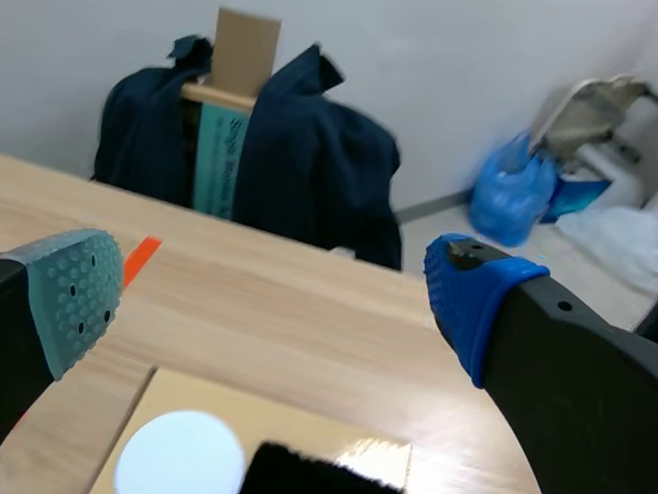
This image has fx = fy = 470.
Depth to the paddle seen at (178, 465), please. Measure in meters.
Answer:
0.265 m
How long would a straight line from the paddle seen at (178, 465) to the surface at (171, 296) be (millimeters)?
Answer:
239 mm
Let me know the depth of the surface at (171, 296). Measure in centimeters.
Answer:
47.9 cm
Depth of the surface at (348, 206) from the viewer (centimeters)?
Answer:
65.6 cm
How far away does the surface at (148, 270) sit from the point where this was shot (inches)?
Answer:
19.6 in
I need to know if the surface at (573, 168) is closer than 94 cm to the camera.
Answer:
no
